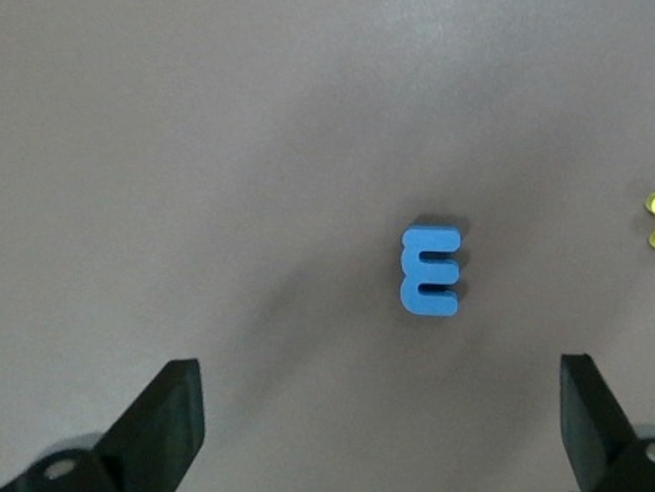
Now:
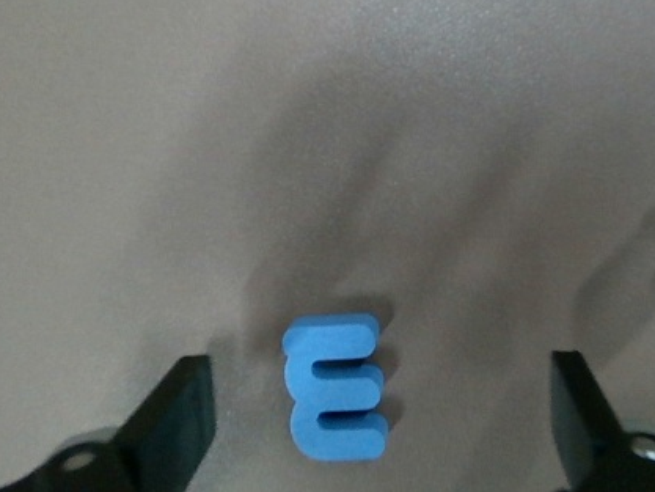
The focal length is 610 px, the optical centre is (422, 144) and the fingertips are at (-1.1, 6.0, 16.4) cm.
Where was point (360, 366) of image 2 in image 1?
[446, 258]
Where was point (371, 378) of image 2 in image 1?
[454, 265]
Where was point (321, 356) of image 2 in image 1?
[425, 248]
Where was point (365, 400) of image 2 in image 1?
[449, 278]
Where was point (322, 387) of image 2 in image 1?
[423, 267]
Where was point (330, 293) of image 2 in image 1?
[429, 211]
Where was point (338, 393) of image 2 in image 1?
[433, 272]
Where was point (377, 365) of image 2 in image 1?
[456, 260]
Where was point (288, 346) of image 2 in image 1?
[405, 240]
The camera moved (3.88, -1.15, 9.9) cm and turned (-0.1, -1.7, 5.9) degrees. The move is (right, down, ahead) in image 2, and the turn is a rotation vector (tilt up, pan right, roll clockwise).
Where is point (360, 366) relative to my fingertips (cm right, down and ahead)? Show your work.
In image 1: (446, 258)
Lens distortion: small
Without the rotation = (446, 258) rotated by (0.1, 1.7, -5.9) degrees = (476, 253)
Parallax in x = 476 - 360 = 116 px
Pixels from centre = 476 - 422 = 54 px
Depth = (focal length · move right - pixels from centre · move ahead) / parallax = (610 · 3.88 - 54 · 9.9) / 116 = (2366.8 - 534.6) / 116 = 1832.2 / 116 = 15.8 cm
Right of the camera = (x - centre x) · depth / focal length = (360 - 422) · 15.8 / 610 = -1.6 cm
Down from the camera = (y - centre y) · depth / focal length = (366 - 144) · 15.8 / 610 = 5.8 cm
Offset = (right, down, depth) - fingertips = (-1.6, 5.8, 15.8) - (-1.1, 6.0, 16.4) = (-0.5, -0.2, -0.6) cm
Between the fingers? yes
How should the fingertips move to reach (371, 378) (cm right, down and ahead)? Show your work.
In image 1: (454, 265)
Lens distortion: small
Without the rotation = (454, 265) rotated by (0.1, 1.7, -5.9) degrees = (484, 259)
Parallax in y = 259 - 378 = -119 px
Pixels from centre = 259 - 144 = 115 px
Depth = (focal length · move down - pixels from centre · move ahead) / parallax = (610 · (-1.15) - 115 · 9.9) / (-119) = (-701.5 - 1138.5) / (-119) = -1840 / (-119) = 15.5 cm
Right of the camera = (x - centre x) · depth / focal length = (371 - 422) · 15.5 / 610 = -1.3 cm
Down from the camera = (y - centre y) · depth / focal length = (378 - 144) · 15.5 / 610 = 5.9 cm
Offset = (right, down, depth) - fingertips = (-1.3, 5.9, 15.5) - (-1.1, 6.0, 16.4) = (-0.2, -0.1, -0.9) cm
Between the fingers? yes
